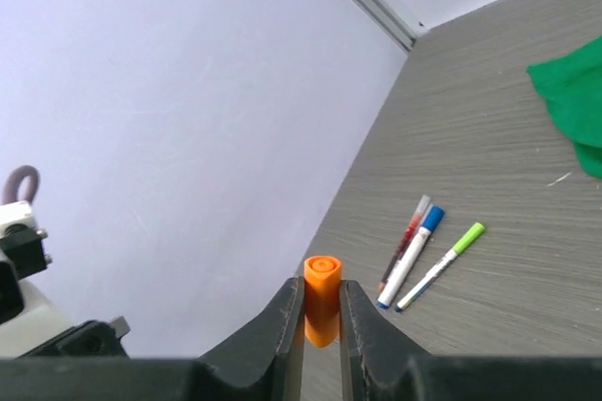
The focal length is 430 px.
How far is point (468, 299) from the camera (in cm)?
45.1
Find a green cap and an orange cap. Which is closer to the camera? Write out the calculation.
Green cap: at (477, 228), depth ≈ 47.3 cm
Orange cap: at (321, 265), depth ≈ 14.0 cm
Compare the depths: 14.0 < 47.3
Closer to the camera: orange cap
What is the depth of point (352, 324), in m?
0.101
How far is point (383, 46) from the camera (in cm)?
87.6
